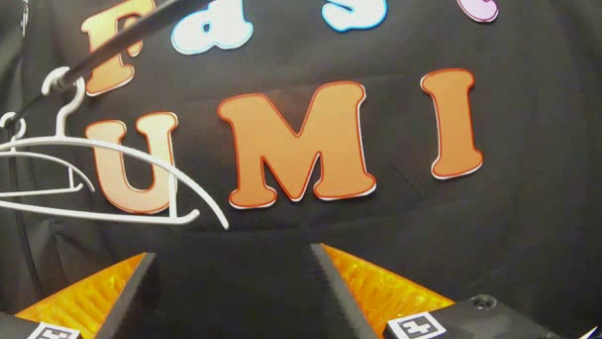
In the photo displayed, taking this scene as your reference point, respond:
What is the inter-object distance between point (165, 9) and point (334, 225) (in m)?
0.664

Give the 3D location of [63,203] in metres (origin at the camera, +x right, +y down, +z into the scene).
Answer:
(-0.705, 0.153, 0.770)

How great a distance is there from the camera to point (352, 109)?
2.444ft

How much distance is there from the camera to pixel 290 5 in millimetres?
749

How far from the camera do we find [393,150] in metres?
0.745

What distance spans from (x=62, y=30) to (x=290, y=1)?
77.9 cm

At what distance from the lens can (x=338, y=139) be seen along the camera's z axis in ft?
2.448

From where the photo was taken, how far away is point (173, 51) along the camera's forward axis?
0.749 meters

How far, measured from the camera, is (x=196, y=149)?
2.465 ft

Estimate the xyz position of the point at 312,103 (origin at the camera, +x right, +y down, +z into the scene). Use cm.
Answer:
(3.0, -17.6, 74.6)

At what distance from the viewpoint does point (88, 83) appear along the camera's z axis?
2.444 feet

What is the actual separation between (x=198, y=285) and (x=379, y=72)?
0.781 metres

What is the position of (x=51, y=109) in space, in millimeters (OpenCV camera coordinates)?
(-756, -184, 737)

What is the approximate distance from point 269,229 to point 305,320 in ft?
1.051

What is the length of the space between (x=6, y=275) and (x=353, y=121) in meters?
1.144

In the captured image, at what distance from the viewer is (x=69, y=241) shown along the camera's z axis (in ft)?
2.572

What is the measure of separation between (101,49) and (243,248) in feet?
2.151

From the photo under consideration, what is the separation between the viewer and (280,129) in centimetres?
74.8
